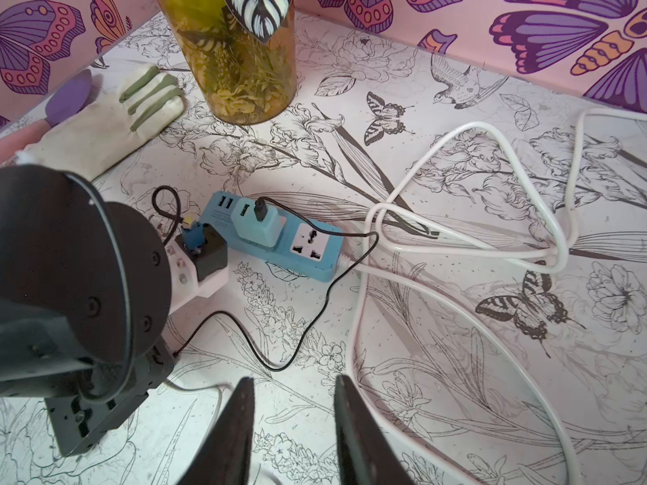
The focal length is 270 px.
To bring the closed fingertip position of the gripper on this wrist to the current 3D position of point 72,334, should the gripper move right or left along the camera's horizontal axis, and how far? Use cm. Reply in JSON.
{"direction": "left", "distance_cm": 6.5}

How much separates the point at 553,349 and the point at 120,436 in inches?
15.90

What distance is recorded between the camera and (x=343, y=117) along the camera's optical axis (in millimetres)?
393

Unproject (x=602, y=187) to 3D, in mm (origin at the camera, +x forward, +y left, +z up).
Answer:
(347, -312, 58)

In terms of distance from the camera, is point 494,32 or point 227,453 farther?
point 494,32

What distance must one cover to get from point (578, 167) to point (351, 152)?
10.05 inches

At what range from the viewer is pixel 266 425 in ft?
0.796

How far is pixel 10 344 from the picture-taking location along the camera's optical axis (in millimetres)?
75

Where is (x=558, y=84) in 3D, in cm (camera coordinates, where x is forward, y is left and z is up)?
(43.4, -33.6, 21.5)

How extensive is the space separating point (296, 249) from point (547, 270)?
246 millimetres

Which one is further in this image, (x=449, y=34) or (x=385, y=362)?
(x=449, y=34)

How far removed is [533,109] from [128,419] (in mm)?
583

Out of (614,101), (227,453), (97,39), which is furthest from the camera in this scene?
(97,39)

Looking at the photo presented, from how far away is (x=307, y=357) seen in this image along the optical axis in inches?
10.48

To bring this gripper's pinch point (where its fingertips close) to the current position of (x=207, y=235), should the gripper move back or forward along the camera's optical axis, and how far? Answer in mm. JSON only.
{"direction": "forward", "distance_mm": 109}

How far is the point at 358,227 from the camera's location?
1.061 feet

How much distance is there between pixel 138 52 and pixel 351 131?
43.3 cm

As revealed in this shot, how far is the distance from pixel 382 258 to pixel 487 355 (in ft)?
0.404

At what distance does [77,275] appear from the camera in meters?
0.078

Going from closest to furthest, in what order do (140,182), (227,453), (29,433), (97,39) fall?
(227,453) < (29,433) < (140,182) < (97,39)

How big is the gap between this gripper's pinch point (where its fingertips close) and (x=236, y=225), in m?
0.180

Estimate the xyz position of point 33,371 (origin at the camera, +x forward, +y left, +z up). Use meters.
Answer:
(0.084, 0.101, -0.042)

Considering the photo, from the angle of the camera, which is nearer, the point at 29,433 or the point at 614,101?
the point at 29,433

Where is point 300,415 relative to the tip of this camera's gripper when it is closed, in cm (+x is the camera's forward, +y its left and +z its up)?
(15.2, 1.2, -9.6)

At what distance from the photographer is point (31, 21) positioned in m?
0.419

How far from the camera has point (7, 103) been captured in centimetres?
43.7

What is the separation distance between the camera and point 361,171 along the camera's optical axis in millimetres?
355
